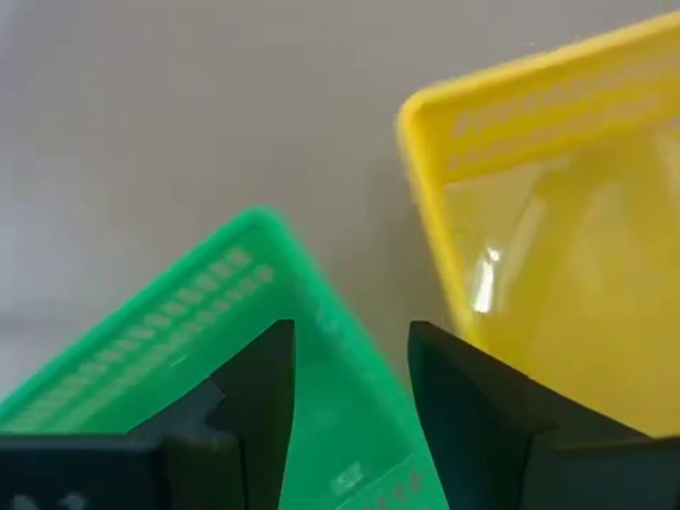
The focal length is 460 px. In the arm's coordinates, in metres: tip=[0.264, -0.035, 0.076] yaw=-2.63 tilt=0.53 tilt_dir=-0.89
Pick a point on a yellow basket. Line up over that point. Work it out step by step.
Yellow basket: pixel (591, 255)
Where the gripper would land: (356, 339)
Offset right in the picture ≈ 0.096 m
Offset up in the picture ≈ 0.032 m
Picture right, in the arm's axes = (cos(yaw), sin(yaw)) = (cos(-2.63), sin(-2.63)) = (-0.872, -0.490)
Picture up, in the arm's axes = (-sin(yaw), cos(yaw)) = (0.490, -0.872)
Move = offset right × picture right + offset up × picture up = 0.096 × (-0.872, -0.490) + 0.032 × (0.490, -0.872) = (-0.068, -0.075) m
Target = tip + move = (0.264, -0.035) + (-0.068, -0.075) = (0.196, -0.110) m
Distance to move = √((-0.068)² + (-0.075)²) = 0.101 m
Lined up already (within 0.02 m)? 0.101 ≥ 0.02, so no
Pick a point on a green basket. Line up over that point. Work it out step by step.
Green basket: pixel (182, 356)
Where the gripper would land: (356, 339)
Offset right in the picture ≈ -0.074 m
Offset up in the picture ≈ -0.008 m
Picture right, in the arm's axes = (cos(yaw), sin(yaw)) = (cos(-2.63), sin(-2.63)) = (-0.872, -0.490)
Picture up, in the arm's axes = (-sin(yaw), cos(yaw)) = (0.490, -0.872)
Move = offset right × picture right + offset up × picture up = -0.074 × (-0.872, -0.490) + (-0.008) × (0.490, -0.872) = (0.061, 0.043) m
Target = tip + move = (0.264, -0.035) + (0.061, 0.043) = (0.325, 0.008) m
Distance to move = √(0.061² + 0.043²) = 0.075 m
Lined up already (within 0.02 m)? 0.075 ≥ 0.02, so no
